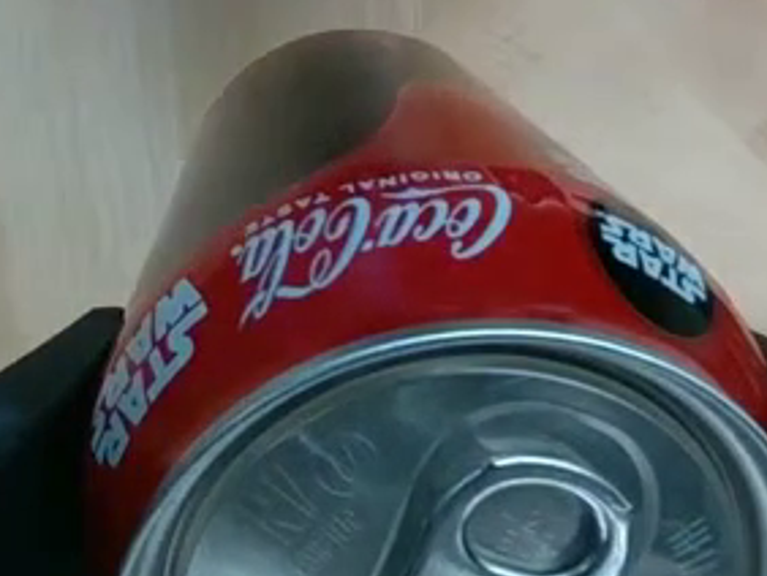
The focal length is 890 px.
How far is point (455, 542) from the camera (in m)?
0.068
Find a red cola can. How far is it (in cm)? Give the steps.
Location: (447, 501)
Edge pixels: (110, 368), (765, 368)
Apparent size = 765 - 110 = 655 px
Physical size: about 5.5 cm
Distance from the camera = focal length * physical size / apparent size = 890 * 5.5 / 655 = 7.5 cm
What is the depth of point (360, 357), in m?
0.064
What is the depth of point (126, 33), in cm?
24.3
